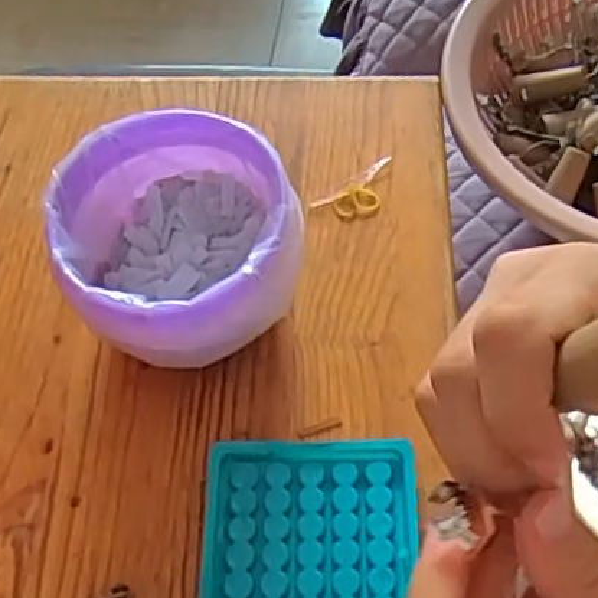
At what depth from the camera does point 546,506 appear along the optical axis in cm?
19.4

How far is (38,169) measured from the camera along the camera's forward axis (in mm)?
490

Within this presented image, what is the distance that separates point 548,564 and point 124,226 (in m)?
0.29

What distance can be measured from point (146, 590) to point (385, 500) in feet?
0.36

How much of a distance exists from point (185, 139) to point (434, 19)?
38.6 cm

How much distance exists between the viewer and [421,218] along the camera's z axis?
18.04 inches

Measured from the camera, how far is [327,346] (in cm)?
42.6

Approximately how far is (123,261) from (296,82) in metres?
0.17

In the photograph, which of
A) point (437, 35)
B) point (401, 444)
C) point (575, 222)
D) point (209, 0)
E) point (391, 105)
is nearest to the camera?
point (401, 444)

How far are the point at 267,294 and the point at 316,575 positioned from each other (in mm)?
123

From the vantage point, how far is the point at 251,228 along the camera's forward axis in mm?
412

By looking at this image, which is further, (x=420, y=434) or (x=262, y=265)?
(x=420, y=434)

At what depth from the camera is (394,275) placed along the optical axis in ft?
1.47

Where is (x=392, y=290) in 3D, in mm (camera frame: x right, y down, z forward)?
(51, -6, 442)

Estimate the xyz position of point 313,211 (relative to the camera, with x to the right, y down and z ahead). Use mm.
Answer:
(9, -52, 468)

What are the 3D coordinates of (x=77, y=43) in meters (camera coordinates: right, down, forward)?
(-0.366, -0.423, 1.332)

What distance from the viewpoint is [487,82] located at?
568 mm

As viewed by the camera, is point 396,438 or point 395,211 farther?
point 395,211

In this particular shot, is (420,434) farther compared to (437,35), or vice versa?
(437,35)

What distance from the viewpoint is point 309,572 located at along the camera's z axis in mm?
374

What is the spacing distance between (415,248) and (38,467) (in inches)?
8.68

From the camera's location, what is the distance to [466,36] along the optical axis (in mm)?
532

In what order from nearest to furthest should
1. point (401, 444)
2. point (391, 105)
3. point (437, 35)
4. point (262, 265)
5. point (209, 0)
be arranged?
point (262, 265) < point (401, 444) < point (391, 105) < point (437, 35) < point (209, 0)
